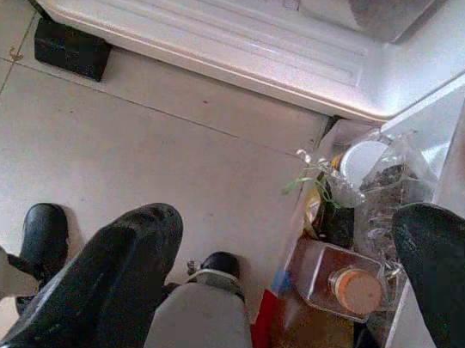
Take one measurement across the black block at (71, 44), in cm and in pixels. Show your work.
Real span ≈ 7.2 cm
Edges: (63, 69), (77, 30)
Apparent span = √((77 - 63)² + (69 - 30)²) = 41 px
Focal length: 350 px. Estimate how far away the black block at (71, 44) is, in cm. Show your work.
Distance from the camera = focal length · real span / apparent span = 350 · 7.2 / 41 = 61.5 cm
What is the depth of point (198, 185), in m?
0.63
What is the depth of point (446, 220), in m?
0.09
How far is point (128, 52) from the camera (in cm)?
62.8
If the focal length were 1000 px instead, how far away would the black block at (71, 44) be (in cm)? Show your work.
Distance from the camera = focal length · real span / apparent span = 1000 · 7.2 / 41 = 175.6 cm
